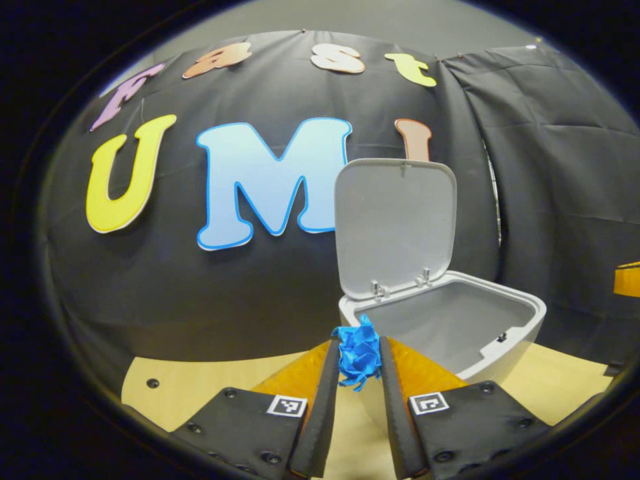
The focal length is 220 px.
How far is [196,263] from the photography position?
448 mm

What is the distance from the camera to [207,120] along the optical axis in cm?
40.8

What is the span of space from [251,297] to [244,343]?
0.166 m

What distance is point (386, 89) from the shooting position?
20.62 inches

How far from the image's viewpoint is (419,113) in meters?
0.572

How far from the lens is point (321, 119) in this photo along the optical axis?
48.1 cm

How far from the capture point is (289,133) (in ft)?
1.542

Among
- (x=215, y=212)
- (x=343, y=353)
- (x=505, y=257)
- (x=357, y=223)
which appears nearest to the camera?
(x=343, y=353)

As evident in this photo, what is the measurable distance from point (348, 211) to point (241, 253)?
1.026 ft

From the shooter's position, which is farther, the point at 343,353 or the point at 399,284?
the point at 399,284

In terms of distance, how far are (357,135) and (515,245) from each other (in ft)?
2.260

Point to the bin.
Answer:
[456, 333]

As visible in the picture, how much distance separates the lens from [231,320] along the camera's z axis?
48.3 cm

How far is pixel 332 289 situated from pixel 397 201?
0.351 meters

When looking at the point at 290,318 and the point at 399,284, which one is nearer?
the point at 399,284

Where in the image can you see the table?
(209, 390)

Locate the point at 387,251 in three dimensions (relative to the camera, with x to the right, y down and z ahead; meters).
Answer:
(0.095, 0.018, 0.293)

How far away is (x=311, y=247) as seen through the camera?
1.735 ft

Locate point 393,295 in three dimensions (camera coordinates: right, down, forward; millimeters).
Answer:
(108, 94, 294)
